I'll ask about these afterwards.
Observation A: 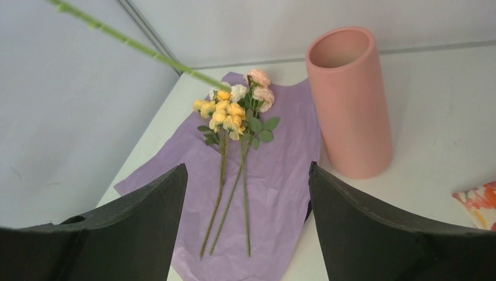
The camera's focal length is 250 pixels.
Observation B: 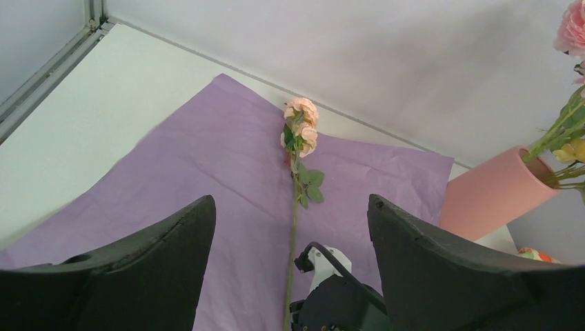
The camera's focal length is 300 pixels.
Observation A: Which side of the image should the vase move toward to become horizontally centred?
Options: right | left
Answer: left
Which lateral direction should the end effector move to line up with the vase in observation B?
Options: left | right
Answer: right
